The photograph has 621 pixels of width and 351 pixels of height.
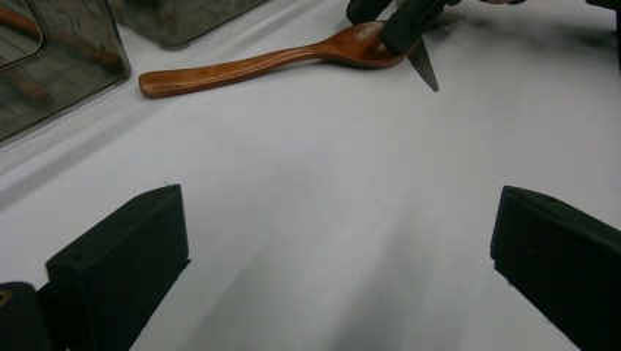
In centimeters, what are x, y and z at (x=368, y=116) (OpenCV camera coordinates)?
(3.5, -3.4, 18.5)

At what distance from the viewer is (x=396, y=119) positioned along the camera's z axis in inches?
7.33

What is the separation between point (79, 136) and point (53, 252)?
6.0 cm

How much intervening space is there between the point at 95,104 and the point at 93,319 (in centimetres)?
14.6

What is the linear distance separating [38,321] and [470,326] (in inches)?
5.10

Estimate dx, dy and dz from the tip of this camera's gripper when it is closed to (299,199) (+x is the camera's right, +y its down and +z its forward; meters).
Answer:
(-0.015, 0.005, 0.031)

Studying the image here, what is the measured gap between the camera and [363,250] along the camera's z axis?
0.133m

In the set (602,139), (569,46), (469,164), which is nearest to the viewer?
(469,164)

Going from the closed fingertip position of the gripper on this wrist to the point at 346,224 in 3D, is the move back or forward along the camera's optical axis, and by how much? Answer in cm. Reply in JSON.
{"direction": "forward", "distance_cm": 2.7}

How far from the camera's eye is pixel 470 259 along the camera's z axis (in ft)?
0.447

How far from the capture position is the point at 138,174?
141 mm

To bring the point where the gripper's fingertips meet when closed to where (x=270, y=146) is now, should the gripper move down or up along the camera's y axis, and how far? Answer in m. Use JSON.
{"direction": "up", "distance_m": 0.021}

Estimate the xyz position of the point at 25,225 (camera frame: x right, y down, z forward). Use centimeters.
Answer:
(-10.9, 2.0, 12.1)

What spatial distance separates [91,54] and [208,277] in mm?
124

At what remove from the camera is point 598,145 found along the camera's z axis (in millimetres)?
196

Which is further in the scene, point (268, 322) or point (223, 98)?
point (223, 98)

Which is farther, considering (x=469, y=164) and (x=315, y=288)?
(x=469, y=164)

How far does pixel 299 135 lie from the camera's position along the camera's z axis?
0.169 m

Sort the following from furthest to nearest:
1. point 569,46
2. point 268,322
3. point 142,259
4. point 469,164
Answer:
point 569,46, point 469,164, point 268,322, point 142,259

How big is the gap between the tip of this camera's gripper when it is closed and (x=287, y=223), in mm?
34

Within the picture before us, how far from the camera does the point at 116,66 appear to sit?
168mm

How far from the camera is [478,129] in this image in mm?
190

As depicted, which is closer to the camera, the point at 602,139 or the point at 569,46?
the point at 602,139

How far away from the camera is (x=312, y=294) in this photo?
11.9cm

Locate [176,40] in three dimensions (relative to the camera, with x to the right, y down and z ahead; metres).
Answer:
(-0.082, -0.083, 0.195)

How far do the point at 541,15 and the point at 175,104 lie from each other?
0.354 m
